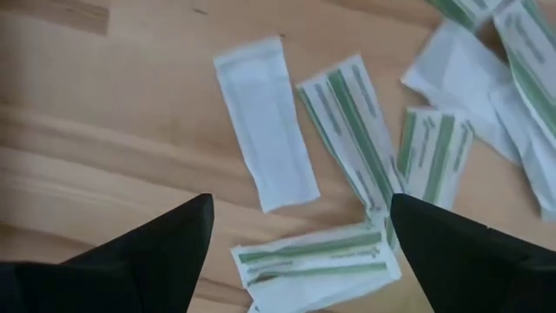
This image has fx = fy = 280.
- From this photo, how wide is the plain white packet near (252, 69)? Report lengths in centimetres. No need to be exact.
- 3 cm
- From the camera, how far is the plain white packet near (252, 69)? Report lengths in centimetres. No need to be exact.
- 14 cm
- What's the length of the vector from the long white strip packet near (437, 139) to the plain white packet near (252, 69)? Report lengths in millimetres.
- 102 mm
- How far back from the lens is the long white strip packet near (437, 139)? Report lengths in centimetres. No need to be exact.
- 15 cm
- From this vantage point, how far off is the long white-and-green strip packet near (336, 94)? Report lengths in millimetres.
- 140 mm
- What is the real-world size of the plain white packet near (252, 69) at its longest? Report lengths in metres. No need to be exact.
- 0.09 m
